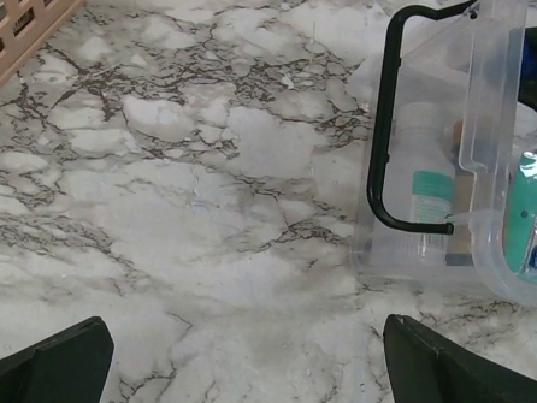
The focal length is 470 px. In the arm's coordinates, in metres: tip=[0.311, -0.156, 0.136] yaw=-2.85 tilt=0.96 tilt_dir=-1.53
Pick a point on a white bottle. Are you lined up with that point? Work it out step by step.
White bottle: at (418, 188)
Where the gripper would land if lowered vertically: (181, 310)
Error right in the image ≈ 0.126 m
Error up in the image ≈ 0.069 m
Image right, in the arm's axes = (cos(yaw), sin(yaw)) = (cos(-2.85), sin(-2.85)) = (-0.958, -0.287)
Image up, in the arm's axes = (-sin(yaw), cos(yaw)) = (0.287, -0.958)
Move = error right × image right + error up × image up = 0.126 × (-0.958, -0.287) + 0.069 × (0.287, -0.958) = (-0.101, -0.102) m
Target = tip + move = (0.311, -0.156) + (-0.101, -0.102) = (0.210, -0.258) m
Distance to move = √((-0.101)² + (-0.102)²) = 0.144 m
Lined up (within 0.02 m)? 0.144 ≥ 0.02, so no
